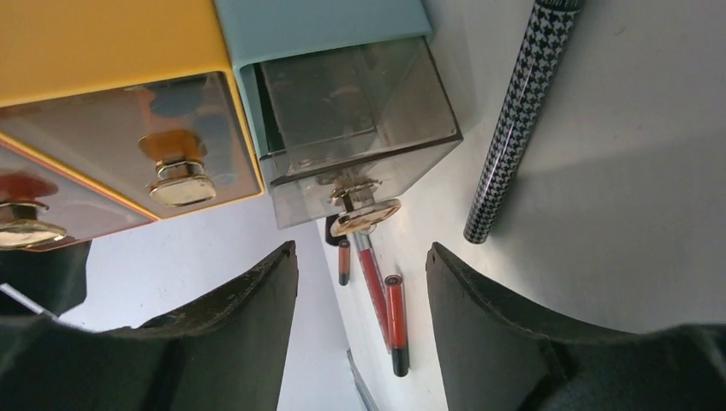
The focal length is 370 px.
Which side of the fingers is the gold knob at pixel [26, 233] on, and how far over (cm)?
left 15.4
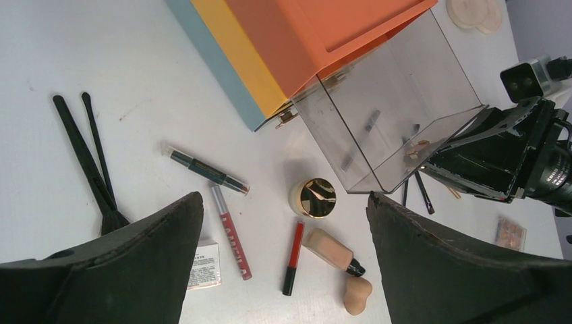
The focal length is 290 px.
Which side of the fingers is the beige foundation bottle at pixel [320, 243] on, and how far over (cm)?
right 4.9
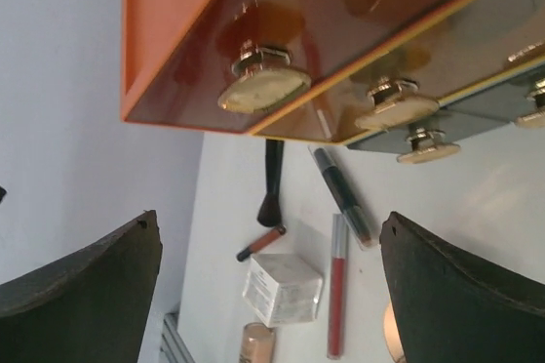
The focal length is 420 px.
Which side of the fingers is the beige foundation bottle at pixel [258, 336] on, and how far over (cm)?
left 1.7
